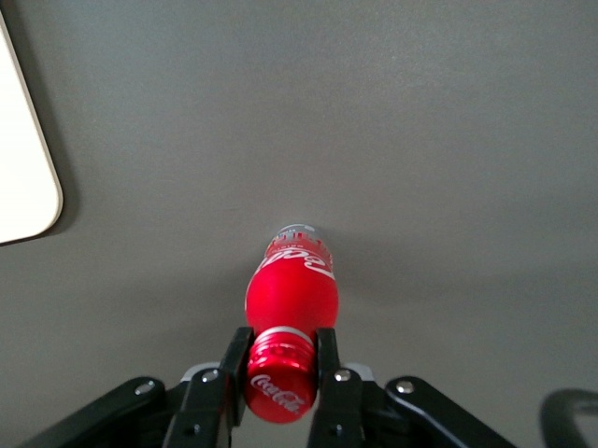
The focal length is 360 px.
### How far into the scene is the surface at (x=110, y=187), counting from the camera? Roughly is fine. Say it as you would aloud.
Twelve inches

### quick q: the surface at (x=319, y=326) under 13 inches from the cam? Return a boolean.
True

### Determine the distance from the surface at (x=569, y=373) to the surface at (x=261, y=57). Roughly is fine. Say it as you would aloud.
Fifteen inches

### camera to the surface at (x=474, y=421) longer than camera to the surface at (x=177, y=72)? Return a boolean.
False

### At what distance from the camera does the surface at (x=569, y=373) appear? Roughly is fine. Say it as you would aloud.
Thirteen inches

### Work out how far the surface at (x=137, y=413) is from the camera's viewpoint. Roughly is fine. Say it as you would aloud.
Four inches

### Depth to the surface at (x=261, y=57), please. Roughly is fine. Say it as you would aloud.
Eleven inches

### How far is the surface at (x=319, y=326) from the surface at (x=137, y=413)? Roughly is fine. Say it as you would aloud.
Three inches

